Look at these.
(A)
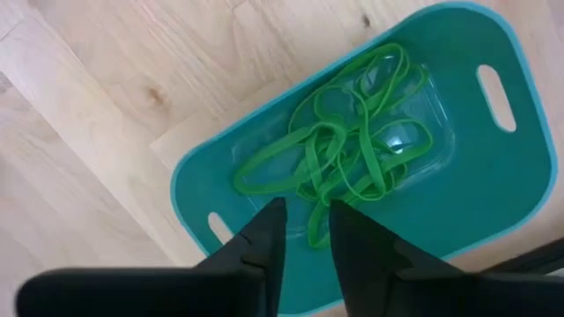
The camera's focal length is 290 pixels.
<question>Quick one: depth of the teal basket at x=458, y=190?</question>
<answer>15.5cm</answer>
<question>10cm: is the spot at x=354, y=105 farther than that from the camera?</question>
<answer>yes</answer>
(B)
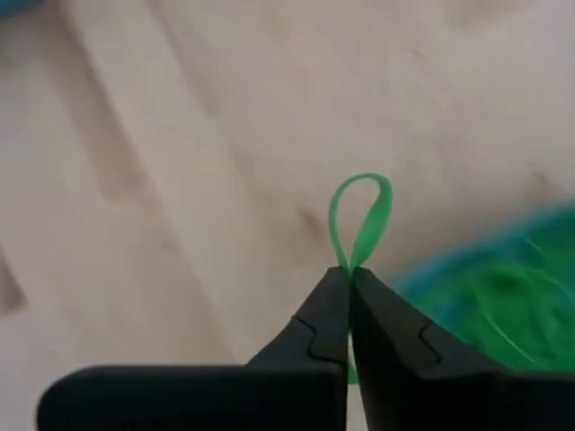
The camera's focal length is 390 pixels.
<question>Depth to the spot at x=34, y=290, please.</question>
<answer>23.0cm</answer>
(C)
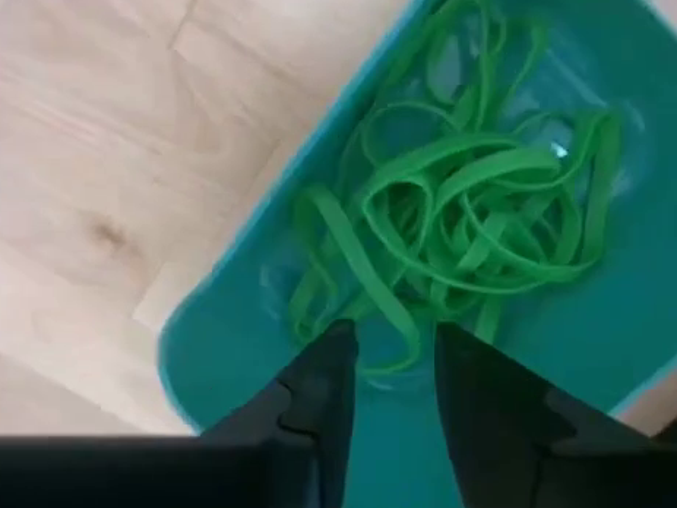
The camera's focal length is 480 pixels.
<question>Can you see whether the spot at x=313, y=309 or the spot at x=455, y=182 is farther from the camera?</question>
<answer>the spot at x=313, y=309</answer>
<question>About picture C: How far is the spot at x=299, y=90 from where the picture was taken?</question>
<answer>15.2cm</answer>
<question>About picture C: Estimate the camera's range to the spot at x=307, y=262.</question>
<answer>16.7cm</answer>
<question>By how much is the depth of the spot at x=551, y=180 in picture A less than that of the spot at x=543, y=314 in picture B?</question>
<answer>8.1cm</answer>
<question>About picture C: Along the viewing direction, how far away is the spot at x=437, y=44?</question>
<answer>13.7cm</answer>
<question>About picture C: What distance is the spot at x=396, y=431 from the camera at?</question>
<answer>16.2cm</answer>
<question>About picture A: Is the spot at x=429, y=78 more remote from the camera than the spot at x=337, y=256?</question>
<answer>yes</answer>
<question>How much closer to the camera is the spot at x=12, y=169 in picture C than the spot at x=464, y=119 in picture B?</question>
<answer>3.9cm</answer>
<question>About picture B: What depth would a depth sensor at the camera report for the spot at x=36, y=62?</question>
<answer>22.4cm</answer>
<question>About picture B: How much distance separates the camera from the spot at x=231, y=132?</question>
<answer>21.7cm</answer>
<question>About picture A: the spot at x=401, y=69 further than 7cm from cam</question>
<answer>yes</answer>
